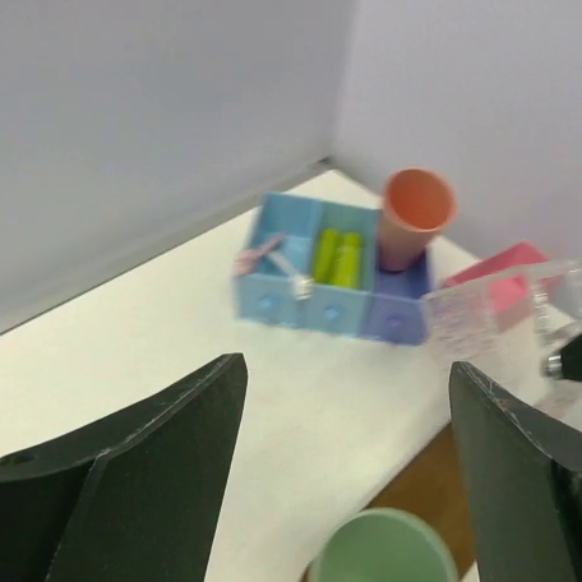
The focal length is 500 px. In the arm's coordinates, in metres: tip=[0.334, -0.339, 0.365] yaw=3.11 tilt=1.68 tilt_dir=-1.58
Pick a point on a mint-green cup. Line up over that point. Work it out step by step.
Mint-green cup: pixel (386, 562)
Going straight down, the gripper lands: below the image
Gap right in the image ~ 0.072 m
Gap up in the image ~ 0.037 m
Image right, in the arm's axes = (cos(yaw), sin(yaw)) = (cos(3.11), sin(3.11)) = (-1.000, 0.032)
Image up, in the arm's axes = (-sin(yaw), cos(yaw)) = (-0.032, -1.000)
Move = gap right * image right + gap up * image up = 0.072 * (-1.000, 0.032) + 0.037 * (-0.032, -1.000) = (-0.073, -0.035) m
Target = tip + move = (0.334, -0.339) + (-0.073, -0.035) = (0.261, -0.374) m
Length of the move = sqrt((-0.073)**2 + (-0.035)**2) = 0.081 m
Lined up already (within 0.02 m)? 0.081 >= 0.02, so no
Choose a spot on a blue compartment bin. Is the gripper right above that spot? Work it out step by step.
Blue compartment bin: pixel (267, 300)
Going straight down, the gripper lands: below the image
Gap right in the image ~ -0.054 m
Gap up in the image ~ 0.320 m
Image right, in the arm's axes = (cos(yaw), sin(yaw)) = (cos(3.11), sin(3.11)) = (-1.000, 0.032)
Image up, in the arm's axes = (-sin(yaw), cos(yaw)) = (-0.032, -1.000)
Move = gap right * image right + gap up * image up = -0.054 * (-1.000, 0.032) + 0.320 * (-0.032, -1.000) = (0.044, -0.322) m
Target = tip + move = (0.334, -0.339) + (0.044, -0.322) = (0.378, -0.661) m
Length of the move = sqrt(0.044**2 + (-0.322)**2) = 0.325 m
Lined up (within 0.02 m)? 0.325 >= 0.02, so no
